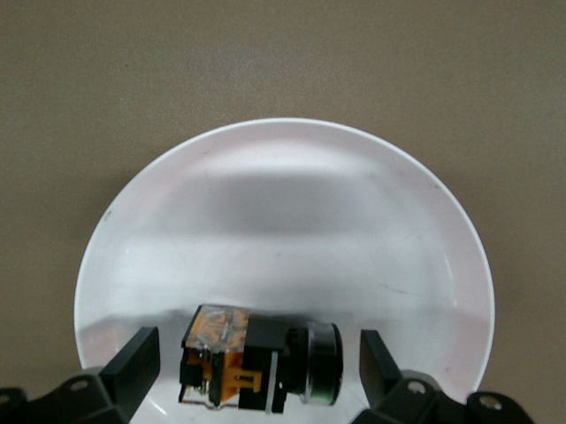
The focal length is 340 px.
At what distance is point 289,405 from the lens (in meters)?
0.176

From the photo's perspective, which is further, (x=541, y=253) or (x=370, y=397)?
(x=541, y=253)

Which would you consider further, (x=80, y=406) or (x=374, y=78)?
(x=374, y=78)

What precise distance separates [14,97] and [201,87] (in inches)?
3.24

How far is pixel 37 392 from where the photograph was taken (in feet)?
0.563

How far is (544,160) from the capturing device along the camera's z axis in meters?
0.159

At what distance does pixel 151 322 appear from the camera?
0.164 metres

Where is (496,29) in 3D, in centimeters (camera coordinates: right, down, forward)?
(9.3, -8.1, 14.9)

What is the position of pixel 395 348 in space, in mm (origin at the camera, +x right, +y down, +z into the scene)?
(55, 67, 170)

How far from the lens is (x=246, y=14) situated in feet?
0.480

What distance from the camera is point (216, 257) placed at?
0.161m

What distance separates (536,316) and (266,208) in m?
0.147

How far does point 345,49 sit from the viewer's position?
0.149m

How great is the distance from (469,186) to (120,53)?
169mm

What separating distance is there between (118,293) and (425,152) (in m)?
0.155

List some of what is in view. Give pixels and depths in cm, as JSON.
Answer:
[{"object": "orange switch", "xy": [256, 362], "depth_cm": 13.6}, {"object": "pale round plate", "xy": [283, 221], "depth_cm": 15.9}]

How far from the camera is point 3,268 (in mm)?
161

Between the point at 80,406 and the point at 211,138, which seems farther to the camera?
the point at 211,138
